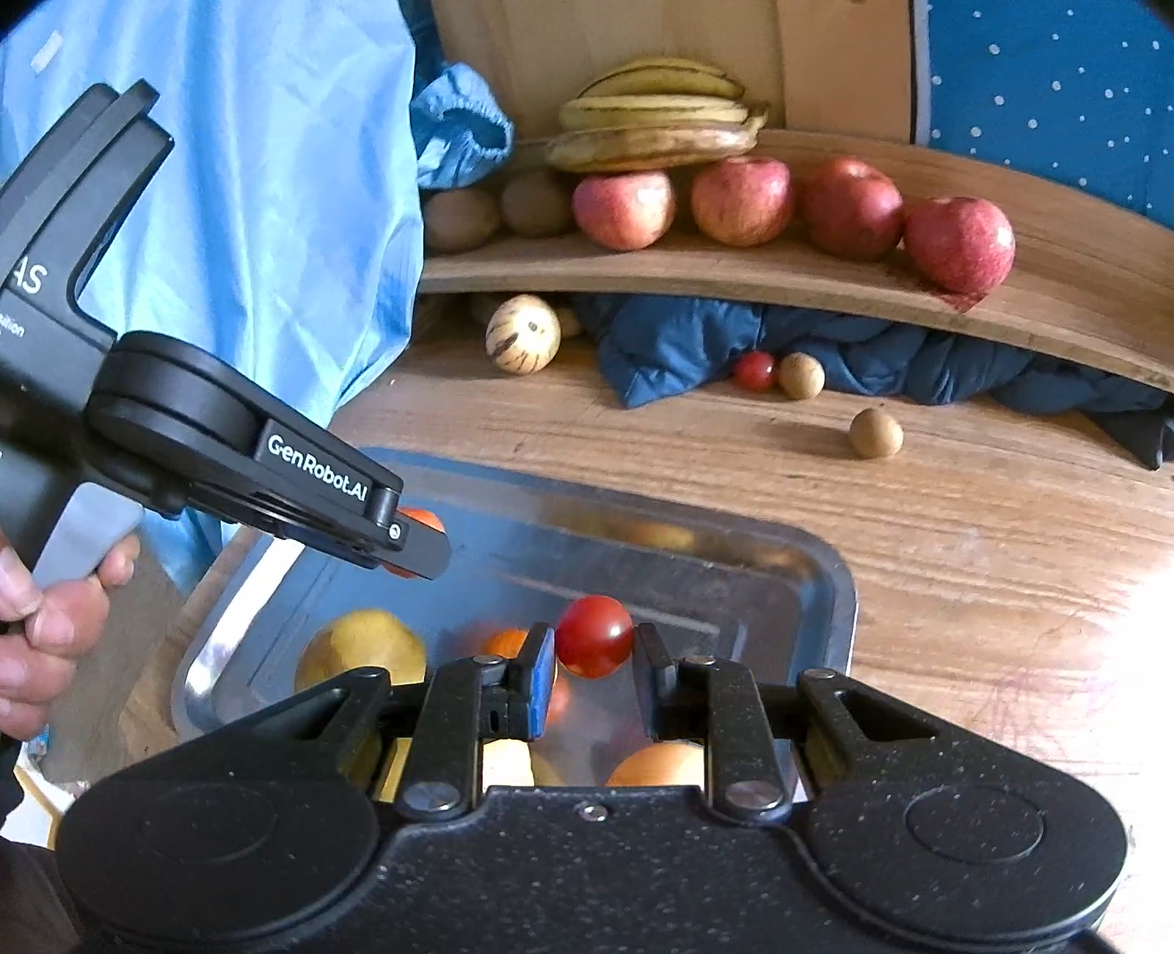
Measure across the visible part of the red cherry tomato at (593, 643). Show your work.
Physical size ≈ 2.2 cm
Edges: (591, 679), (597, 594)
Apparent size = √((597 − 591)² + (679 − 594)²) = 85 px
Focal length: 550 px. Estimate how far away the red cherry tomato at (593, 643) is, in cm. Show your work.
Depth = focal length × physical size ÷ apparent size = 550 × 2.2 ÷ 85 = 14.2 cm
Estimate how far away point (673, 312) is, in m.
0.31
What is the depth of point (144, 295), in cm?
22.8
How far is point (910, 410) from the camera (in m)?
0.29
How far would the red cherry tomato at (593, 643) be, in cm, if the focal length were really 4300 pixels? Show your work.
Depth = focal length × physical size ÷ apparent size = 4300 × 2.2 ÷ 85 = 111.3 cm
